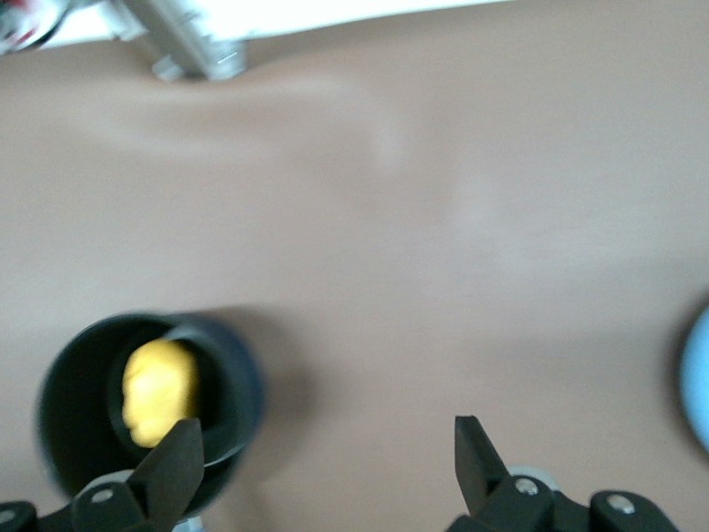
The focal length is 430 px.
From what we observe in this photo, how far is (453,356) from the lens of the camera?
40.9 cm

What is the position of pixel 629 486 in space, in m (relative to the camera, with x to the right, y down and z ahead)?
(0.254, 0.203, 0.395)

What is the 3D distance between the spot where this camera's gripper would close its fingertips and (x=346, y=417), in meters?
0.262

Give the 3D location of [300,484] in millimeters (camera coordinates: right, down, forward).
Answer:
(-54, 209, 411)

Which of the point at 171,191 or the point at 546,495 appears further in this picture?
the point at 171,191

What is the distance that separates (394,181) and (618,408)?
0.301 metres

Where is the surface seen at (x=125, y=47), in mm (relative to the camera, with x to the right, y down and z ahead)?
(-238, -227, 436)

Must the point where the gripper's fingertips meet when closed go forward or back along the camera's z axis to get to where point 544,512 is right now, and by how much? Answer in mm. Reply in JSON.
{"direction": "back", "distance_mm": 69}

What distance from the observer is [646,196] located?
1.333 ft

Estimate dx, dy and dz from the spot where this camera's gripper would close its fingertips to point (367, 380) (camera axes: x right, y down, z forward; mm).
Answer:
(20, 49, 249)

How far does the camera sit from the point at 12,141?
438 millimetres

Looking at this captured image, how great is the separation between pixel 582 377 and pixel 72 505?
414 millimetres

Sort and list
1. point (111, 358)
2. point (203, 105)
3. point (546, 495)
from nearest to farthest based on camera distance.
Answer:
point (546, 495)
point (111, 358)
point (203, 105)

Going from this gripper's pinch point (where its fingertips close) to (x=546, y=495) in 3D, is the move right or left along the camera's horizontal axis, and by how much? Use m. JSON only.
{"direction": "right", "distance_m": 0.055}

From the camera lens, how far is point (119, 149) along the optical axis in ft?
1.419

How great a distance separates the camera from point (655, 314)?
0.401m

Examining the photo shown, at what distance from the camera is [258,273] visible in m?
0.421

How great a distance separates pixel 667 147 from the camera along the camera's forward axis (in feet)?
1.336

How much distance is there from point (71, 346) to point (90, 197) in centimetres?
16.4

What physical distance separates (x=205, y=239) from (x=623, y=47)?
0.450m

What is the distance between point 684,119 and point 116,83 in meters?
0.562

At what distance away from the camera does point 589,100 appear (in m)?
0.412

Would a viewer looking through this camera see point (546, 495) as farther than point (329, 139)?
No

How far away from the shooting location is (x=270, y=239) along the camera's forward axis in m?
0.422

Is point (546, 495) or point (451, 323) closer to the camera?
point (546, 495)

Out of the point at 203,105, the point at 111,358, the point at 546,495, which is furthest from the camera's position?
the point at 203,105

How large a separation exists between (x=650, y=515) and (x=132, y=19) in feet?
1.467
